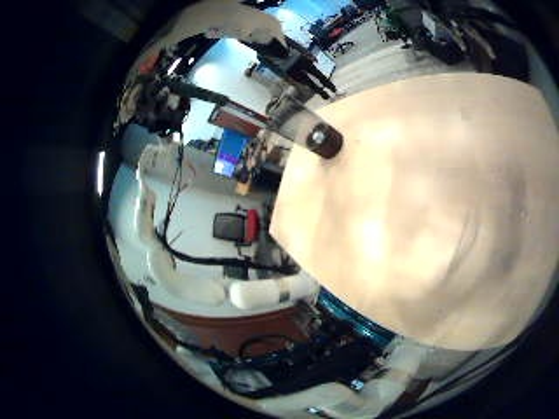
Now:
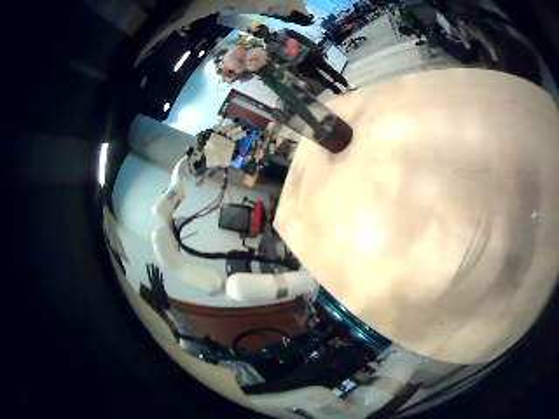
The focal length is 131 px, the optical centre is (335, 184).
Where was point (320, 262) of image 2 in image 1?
[319, 265]
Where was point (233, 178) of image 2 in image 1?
[225, 187]
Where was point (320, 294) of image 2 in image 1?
[321, 295]
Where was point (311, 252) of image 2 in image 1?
[311, 255]
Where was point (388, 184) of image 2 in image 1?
[379, 186]
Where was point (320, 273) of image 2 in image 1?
[321, 274]
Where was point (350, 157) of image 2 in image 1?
[341, 163]
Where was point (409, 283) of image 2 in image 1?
[406, 278]
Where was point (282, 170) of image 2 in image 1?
[274, 177]
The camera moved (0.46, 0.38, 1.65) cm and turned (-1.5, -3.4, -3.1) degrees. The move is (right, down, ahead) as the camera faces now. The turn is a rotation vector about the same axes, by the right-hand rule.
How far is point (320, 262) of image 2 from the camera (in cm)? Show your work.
Match in image 1: (319, 265)
Lens distortion: too large to triangulate
Estimated depth ~ 38.8 cm
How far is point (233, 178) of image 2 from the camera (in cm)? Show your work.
Match in image 1: (225, 187)
Lens distortion: too large to triangulate
Estimated depth ~ 200.7 cm
